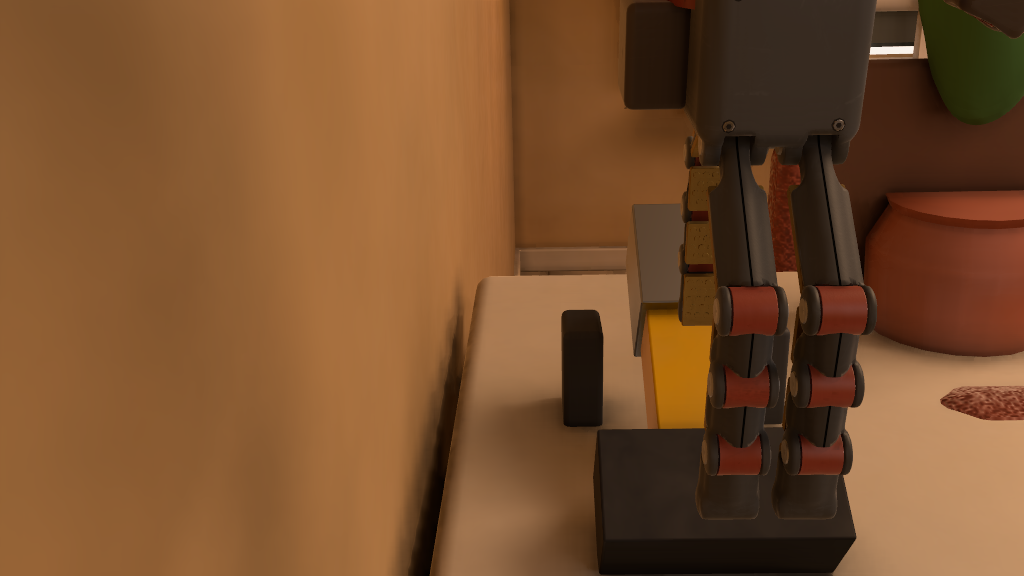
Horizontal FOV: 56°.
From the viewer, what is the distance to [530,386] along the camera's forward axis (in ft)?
3.060

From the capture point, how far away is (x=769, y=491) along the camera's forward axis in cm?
62.7

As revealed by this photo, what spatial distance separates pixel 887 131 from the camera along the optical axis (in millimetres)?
1013

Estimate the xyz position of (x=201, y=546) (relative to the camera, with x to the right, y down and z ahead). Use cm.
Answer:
(-9.3, 7.8, 28.9)

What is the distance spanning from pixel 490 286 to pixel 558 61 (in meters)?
2.730

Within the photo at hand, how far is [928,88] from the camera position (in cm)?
99.7

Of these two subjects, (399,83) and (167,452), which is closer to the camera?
(167,452)

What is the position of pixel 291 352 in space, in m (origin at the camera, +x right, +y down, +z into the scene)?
(-0.091, 0.027, 0.397)

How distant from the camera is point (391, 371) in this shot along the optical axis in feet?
2.166

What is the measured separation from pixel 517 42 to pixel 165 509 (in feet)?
11.920

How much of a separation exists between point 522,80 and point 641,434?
3277 mm

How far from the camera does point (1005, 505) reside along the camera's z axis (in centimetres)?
72.5

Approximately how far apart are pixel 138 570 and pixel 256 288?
0.127 metres

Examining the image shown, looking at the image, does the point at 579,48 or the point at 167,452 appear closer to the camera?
the point at 167,452

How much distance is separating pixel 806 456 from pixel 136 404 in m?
0.200

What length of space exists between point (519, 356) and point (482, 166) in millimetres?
825

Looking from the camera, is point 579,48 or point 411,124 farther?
point 579,48

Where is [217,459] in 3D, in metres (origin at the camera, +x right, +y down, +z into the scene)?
(-0.093, 0.054, 0.304)

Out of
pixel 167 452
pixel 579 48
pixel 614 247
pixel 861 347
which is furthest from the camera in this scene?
pixel 614 247

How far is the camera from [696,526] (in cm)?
61.4

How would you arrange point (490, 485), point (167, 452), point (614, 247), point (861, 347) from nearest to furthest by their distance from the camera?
point (167, 452) → point (490, 485) → point (861, 347) → point (614, 247)

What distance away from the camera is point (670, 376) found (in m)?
0.708

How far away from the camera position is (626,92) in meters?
0.328
